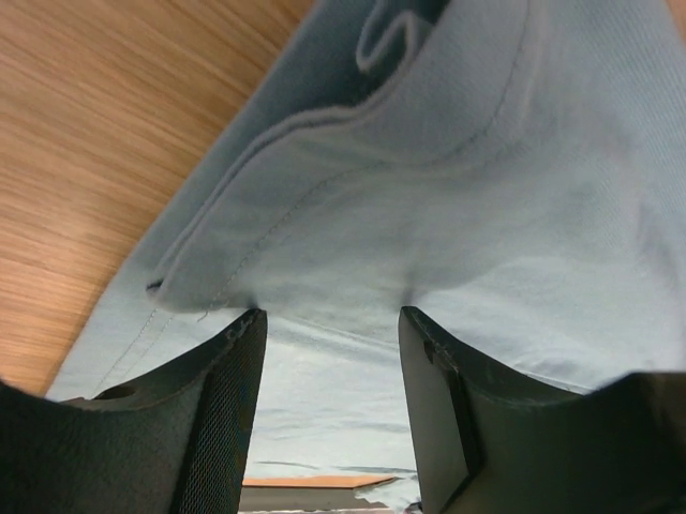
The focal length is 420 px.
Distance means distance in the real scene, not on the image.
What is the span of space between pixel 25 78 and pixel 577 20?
0.337 feet

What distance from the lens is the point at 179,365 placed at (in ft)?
0.292

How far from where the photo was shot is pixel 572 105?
0.301 feet

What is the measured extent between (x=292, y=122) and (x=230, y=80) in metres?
0.014

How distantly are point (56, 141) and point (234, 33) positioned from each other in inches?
1.78

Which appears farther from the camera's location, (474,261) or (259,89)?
(474,261)

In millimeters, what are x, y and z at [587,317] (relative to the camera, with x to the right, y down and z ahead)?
(105, 25, 180)

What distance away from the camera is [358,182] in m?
0.105

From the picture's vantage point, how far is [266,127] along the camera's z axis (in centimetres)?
9.1

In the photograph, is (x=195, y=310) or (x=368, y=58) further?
(x=195, y=310)

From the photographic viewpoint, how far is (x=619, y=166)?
108mm

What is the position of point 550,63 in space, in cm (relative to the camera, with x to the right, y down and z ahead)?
(4.1, -3.9, 8.3)

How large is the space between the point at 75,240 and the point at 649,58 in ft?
0.466

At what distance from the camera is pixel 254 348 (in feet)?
0.412

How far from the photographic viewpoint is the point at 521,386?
0.076 metres

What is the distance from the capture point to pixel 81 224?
106 mm

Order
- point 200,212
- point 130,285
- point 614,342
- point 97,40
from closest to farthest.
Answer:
point 97,40 → point 200,212 → point 130,285 → point 614,342

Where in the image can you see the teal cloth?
(472, 182)
